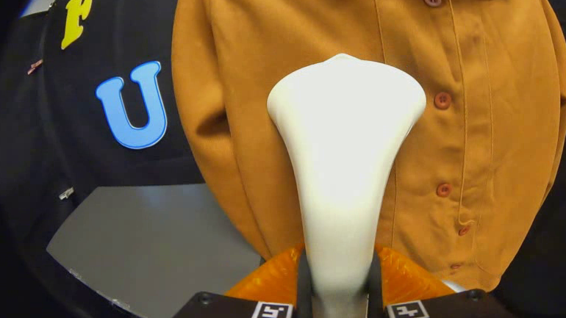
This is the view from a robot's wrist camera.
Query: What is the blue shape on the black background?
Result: A letter U
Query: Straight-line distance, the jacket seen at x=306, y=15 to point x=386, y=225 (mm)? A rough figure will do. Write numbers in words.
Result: two hundred forty-three millimetres
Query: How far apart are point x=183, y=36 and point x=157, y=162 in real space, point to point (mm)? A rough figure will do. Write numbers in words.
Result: seven hundred eighty-six millimetres
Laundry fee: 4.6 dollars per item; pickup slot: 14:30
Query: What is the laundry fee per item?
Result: 4.6 dollars
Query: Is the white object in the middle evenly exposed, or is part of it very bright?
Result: Its upper part is very bright, with almost no surface detail showing.
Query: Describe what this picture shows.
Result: A gripper with orange fingers holds a smooth white object that flares at the top, over a brownish-orange buttoned garment, with a blue letter and a yellow letter on black nearby.
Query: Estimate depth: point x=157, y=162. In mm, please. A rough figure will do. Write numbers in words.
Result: eight hundred fifty-one millimetres
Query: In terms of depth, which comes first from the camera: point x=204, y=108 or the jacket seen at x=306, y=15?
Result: the jacket seen at x=306, y=15
